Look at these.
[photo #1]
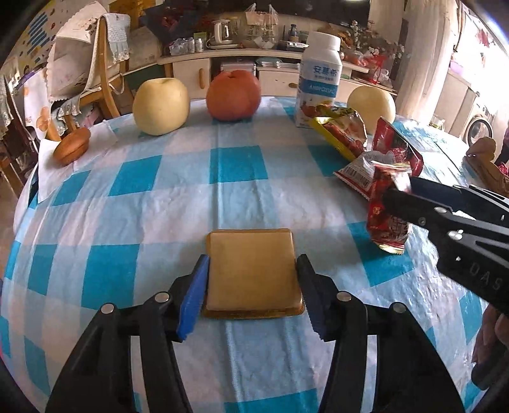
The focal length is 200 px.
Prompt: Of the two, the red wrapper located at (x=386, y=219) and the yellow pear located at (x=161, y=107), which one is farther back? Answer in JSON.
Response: {"value": "yellow pear"}

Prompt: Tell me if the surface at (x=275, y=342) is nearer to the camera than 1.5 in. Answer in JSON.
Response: {"value": false}

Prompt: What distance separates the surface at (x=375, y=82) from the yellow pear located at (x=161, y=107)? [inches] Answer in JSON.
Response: {"value_in": 62.5}

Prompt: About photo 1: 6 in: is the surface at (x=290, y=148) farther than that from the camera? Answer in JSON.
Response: {"value": true}

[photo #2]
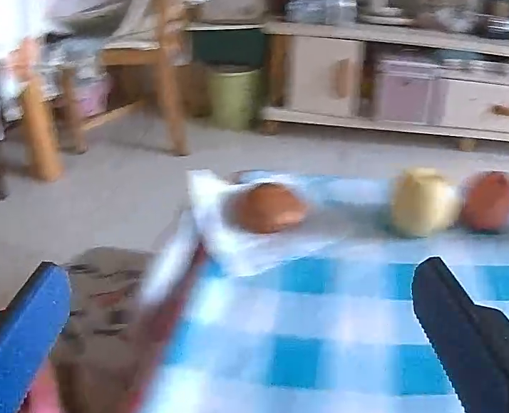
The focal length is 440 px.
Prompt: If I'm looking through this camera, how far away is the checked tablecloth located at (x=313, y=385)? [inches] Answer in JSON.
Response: {"value_in": 13.5}

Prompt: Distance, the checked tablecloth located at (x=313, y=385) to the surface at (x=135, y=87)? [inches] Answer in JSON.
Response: {"value_in": 73.2}

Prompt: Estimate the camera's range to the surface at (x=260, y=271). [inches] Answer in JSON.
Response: {"value_in": 18.0}

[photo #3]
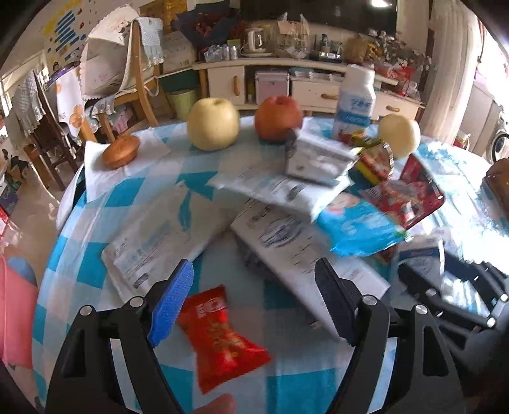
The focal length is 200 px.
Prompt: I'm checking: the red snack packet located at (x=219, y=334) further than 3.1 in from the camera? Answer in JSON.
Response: {"value": true}

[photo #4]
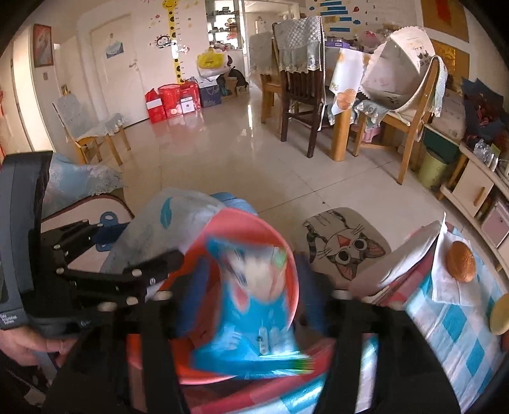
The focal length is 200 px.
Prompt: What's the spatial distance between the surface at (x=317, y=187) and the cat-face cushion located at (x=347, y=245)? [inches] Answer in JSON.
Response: {"value_in": 25.3}

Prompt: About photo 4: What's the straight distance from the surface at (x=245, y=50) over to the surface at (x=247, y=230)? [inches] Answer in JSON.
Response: {"value_in": 153.2}

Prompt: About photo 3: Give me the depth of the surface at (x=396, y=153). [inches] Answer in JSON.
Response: {"value_in": 10.0}

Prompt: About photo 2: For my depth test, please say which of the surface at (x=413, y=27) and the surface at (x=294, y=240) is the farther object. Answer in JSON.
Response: {"value": "surface at (x=413, y=27)"}

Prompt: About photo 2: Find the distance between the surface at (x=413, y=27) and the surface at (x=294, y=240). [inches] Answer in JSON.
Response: {"value_in": 48.1}

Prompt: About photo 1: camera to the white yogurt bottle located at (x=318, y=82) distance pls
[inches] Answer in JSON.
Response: {"value_in": 7.6}

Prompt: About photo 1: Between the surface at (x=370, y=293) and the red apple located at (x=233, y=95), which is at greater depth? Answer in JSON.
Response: {"value": "red apple located at (x=233, y=95)"}

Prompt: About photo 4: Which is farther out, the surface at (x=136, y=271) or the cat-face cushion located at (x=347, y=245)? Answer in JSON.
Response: {"value": "cat-face cushion located at (x=347, y=245)"}

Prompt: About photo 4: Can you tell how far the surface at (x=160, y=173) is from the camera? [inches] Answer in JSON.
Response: {"value_in": 51.4}

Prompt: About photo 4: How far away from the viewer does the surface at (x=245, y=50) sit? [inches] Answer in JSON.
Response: {"value_in": 109.0}

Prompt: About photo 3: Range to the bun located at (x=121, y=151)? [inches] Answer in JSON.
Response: {"value_in": 10.3}

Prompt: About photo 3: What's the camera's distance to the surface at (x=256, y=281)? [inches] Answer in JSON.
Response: {"value_in": 6.3}

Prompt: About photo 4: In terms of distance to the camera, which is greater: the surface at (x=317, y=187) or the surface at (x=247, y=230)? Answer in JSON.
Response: {"value": "surface at (x=317, y=187)"}

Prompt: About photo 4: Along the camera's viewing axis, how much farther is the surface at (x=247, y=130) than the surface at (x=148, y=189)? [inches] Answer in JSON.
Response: {"value_in": 21.7}

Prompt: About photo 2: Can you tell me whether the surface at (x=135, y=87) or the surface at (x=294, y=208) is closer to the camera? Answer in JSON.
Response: {"value": "surface at (x=294, y=208)"}

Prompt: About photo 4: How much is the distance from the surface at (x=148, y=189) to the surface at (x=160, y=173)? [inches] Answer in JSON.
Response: {"value_in": 7.5}

